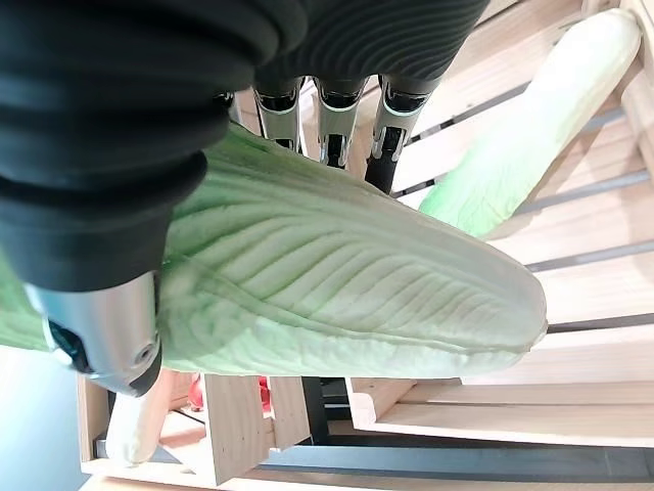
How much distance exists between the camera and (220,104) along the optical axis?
61mm

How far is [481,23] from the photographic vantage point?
389 millimetres

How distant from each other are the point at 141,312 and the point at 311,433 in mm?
427

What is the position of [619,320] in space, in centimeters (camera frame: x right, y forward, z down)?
(37.5, 39.0, 7.3)

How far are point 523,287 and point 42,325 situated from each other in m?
0.166

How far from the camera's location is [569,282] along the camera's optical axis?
0.417m

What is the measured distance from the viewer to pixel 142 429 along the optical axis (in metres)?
0.451

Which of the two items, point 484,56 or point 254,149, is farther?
point 484,56

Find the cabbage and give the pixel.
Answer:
(337, 297)

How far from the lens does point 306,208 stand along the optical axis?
0.091 meters

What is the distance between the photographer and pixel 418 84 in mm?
106

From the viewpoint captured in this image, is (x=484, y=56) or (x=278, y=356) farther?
(x=484, y=56)

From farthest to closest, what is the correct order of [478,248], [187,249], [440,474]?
[440,474] > [478,248] > [187,249]

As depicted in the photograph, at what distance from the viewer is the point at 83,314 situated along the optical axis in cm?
6.2

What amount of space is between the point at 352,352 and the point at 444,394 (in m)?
0.401

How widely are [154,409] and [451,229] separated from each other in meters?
0.481

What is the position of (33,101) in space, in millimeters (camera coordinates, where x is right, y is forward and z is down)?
(-34, 42, -20)

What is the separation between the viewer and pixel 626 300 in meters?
0.387
